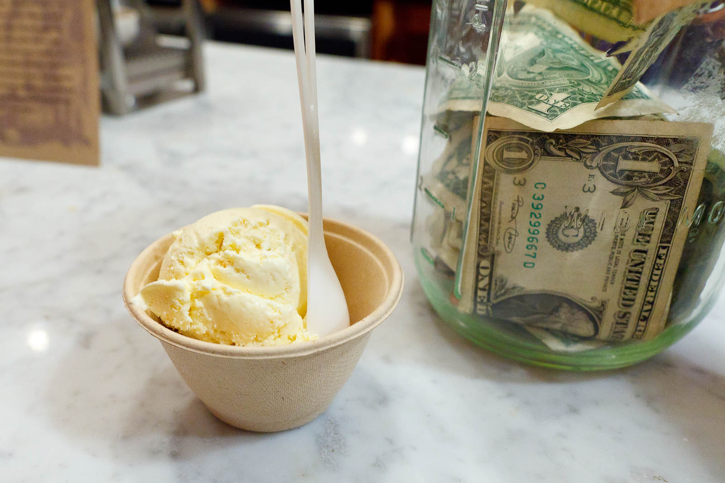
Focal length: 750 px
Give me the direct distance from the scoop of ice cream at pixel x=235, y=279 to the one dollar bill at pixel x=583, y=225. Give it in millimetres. My estimate is 106 millimetres.
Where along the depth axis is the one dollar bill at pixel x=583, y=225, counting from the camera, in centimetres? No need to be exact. It's 23 centimetres away.
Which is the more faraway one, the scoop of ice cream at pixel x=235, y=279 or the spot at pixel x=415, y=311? The more distant is the spot at pixel x=415, y=311.
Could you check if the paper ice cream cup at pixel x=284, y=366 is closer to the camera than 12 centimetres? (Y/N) N
